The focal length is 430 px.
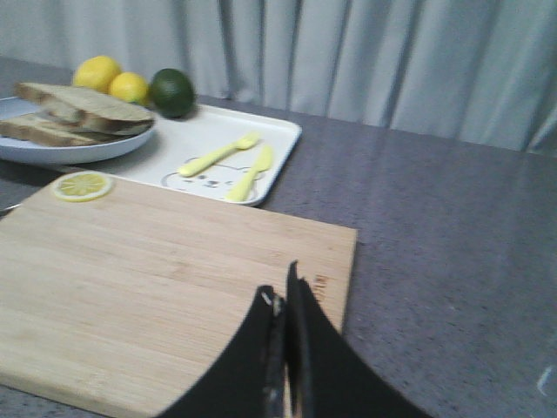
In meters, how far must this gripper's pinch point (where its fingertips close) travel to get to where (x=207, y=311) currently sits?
0.225

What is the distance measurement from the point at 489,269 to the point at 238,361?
16.68 inches

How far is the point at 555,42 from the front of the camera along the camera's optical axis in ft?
2.027

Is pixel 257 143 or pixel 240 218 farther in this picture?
pixel 257 143

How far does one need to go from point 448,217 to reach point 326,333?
47.2cm

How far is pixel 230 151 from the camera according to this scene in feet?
1.938

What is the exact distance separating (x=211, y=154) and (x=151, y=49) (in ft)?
1.082

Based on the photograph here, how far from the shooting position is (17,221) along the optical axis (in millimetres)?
399

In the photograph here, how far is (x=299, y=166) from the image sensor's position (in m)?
0.591

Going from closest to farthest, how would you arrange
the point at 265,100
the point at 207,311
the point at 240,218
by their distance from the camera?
the point at 207,311 → the point at 240,218 → the point at 265,100

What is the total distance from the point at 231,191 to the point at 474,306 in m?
0.276

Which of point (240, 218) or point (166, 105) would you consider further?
point (166, 105)

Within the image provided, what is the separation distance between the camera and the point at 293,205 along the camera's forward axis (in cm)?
50.2

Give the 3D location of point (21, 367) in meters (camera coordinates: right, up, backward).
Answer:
(-0.162, -0.107, -0.274)

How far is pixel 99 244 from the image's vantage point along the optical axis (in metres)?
0.383

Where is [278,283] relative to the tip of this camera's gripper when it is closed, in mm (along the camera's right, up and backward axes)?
(-1, -39, -244)

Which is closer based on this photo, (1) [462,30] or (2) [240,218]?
(2) [240,218]

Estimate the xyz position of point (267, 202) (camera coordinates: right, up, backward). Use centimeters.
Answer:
(-1.0, -0.4, -50.2)

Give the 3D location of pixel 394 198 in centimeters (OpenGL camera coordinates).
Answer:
(15.0, 0.1, -54.2)

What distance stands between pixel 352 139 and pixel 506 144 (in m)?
0.260

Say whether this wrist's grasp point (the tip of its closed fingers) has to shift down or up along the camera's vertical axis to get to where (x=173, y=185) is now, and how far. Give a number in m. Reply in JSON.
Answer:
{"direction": "up", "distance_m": 0.047}

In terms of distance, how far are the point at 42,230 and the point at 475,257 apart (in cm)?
42.6

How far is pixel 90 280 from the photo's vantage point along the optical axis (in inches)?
13.55

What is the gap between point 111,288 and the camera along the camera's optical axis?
1.112ft

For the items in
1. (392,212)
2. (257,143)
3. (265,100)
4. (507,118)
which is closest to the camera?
(392,212)

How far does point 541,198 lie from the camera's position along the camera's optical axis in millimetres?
582

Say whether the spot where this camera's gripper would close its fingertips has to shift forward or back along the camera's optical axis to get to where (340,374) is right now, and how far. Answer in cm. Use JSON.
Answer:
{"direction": "back", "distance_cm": 4.5}
